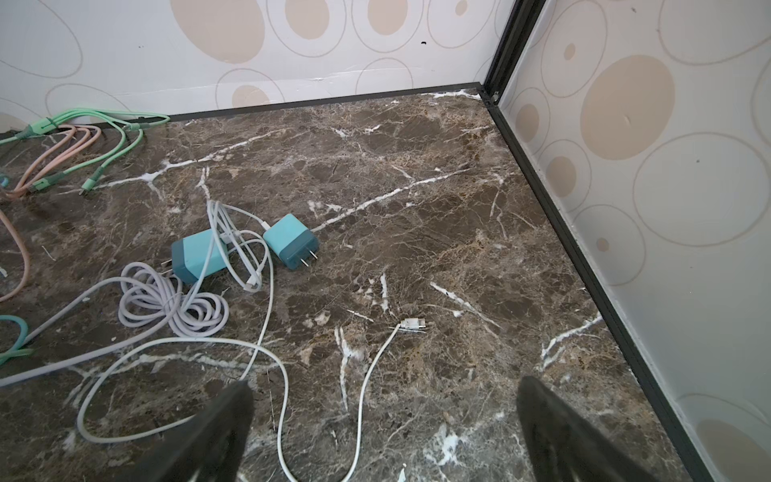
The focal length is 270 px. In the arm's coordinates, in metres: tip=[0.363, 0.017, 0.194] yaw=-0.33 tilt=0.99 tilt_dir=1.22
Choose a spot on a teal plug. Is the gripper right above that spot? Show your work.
Teal plug: at (290, 238)
Going straight down, the gripper lands at: (377, 401)
Offset right in the image ≈ -0.099 m
Offset up in the image ≈ 0.143 m
Image right, in the arm's axes = (cos(yaw), sin(yaw)) = (cos(-0.33), sin(-0.33)) = (0.946, -0.324)
Image up, in the arm's axes = (-sin(yaw), cos(yaw)) = (0.324, 0.946)
Move = offset right × image right + offset up × image up = -0.099 × (0.946, -0.324) + 0.143 × (0.324, 0.946) = (-0.047, 0.167) m
New position = tip + move = (0.363, 0.017) + (-0.047, 0.167) = (0.316, 0.184) m
Length of the move = √((-0.047)² + 0.167²) = 0.173 m
Lined up (within 0.02 m)? 0.173 ≥ 0.02, so no
